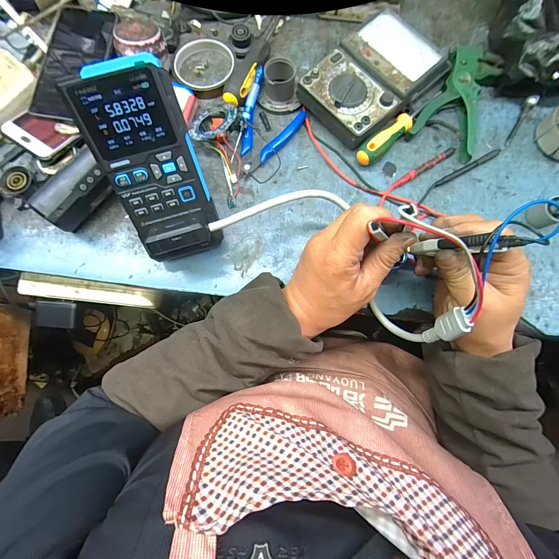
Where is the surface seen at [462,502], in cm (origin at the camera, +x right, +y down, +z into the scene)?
(13.7, 16.6, 22.4)

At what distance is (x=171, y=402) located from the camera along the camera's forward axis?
28.5 centimetres

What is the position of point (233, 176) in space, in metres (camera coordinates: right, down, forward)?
(-0.059, -0.131, 0.385)

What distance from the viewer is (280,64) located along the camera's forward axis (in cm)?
39.4

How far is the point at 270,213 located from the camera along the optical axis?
38.1 centimetres

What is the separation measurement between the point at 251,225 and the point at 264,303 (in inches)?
4.86

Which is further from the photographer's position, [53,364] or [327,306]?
[53,364]

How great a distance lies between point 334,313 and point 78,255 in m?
0.317

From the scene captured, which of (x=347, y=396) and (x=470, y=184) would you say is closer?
(x=347, y=396)

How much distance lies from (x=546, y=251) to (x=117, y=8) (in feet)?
2.154

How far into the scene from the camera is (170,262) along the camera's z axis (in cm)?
36.8

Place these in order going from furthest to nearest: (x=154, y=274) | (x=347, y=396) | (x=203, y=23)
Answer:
1. (x=203, y=23)
2. (x=154, y=274)
3. (x=347, y=396)

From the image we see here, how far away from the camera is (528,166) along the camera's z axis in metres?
0.393

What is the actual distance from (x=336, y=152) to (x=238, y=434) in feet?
1.149

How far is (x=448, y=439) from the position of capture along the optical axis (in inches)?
13.85

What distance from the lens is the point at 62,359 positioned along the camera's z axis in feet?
3.746

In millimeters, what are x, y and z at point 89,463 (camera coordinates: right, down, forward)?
(-130, 126, 206)

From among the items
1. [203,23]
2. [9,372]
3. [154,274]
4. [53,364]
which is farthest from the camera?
[53,364]

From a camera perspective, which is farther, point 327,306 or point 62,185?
point 62,185

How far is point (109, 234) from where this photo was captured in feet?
1.227

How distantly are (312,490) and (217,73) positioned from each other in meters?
0.498

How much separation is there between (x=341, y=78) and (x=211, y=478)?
0.436 m

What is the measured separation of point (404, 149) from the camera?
15.73 inches
